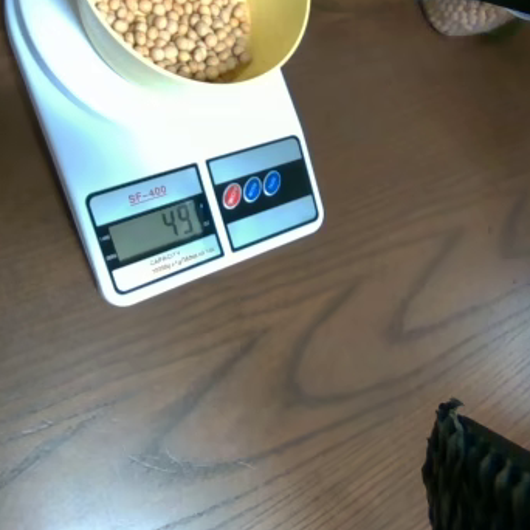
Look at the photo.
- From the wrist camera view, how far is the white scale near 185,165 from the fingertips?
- 211 millimetres
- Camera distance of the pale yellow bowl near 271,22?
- 266 millimetres
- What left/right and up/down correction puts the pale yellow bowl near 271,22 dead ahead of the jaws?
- 41 millimetres right / 70 millimetres up
